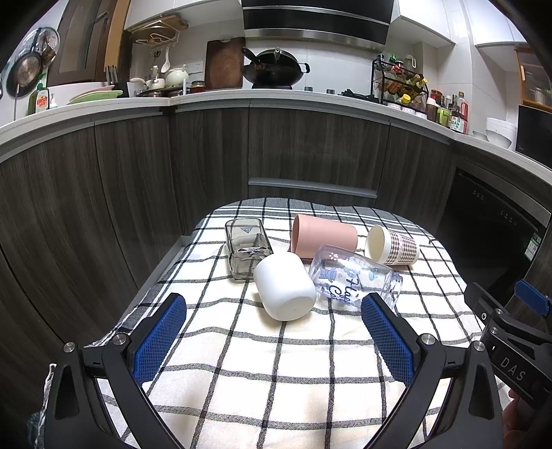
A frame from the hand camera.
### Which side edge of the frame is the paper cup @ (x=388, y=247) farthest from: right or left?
left

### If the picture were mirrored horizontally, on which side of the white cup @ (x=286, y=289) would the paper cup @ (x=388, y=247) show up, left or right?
left

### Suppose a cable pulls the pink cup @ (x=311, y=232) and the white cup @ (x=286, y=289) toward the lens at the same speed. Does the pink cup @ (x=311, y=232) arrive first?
no

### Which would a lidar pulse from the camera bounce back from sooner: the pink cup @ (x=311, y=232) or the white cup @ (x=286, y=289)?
the white cup

